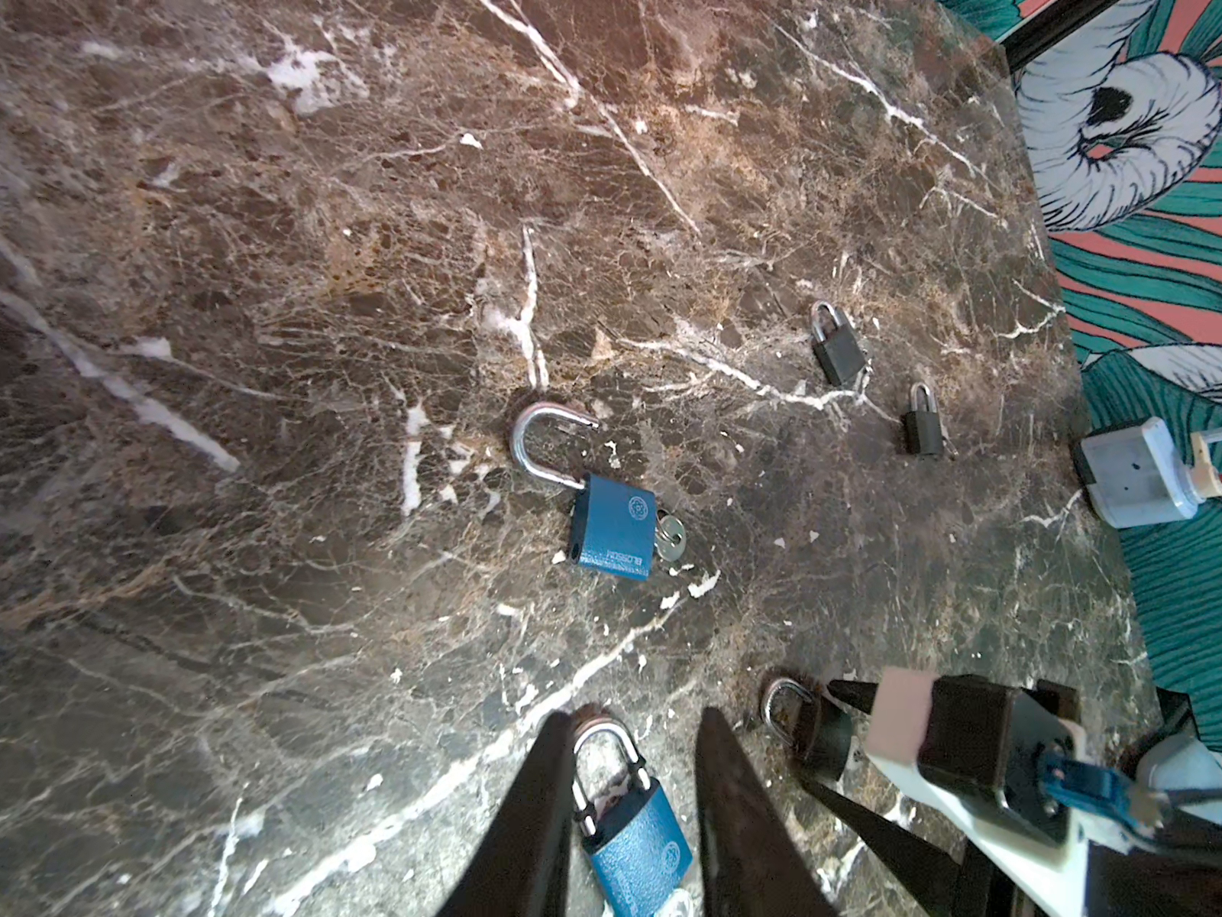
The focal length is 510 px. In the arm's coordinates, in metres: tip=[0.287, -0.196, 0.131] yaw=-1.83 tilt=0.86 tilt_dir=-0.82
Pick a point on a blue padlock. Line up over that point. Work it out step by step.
Blue padlock: at (632, 826)
Where the gripper would land: (456, 655)
Offset right in the image: about 0.069 m
Offset up in the image: about -0.064 m
Image right, in the arm's axes = (cos(yaw), sin(yaw)) = (cos(-1.83), sin(-1.83)) = (-0.256, -0.967)
Image up, in the arm's axes = (-sin(yaw), cos(yaw)) = (0.967, -0.256)
Move = offset right * image right + offset up * image up = 0.069 * (-0.256, -0.967) + (-0.064) * (0.967, -0.256) = (-0.080, -0.050) m
Target = tip + move = (0.287, -0.196) + (-0.080, -0.050) = (0.207, -0.246) m
Length of the move = sqrt((-0.080)^2 + (-0.050)^2) = 0.094 m
Lined up to begin with (within 0.02 m)? 0.094 >= 0.02, so no
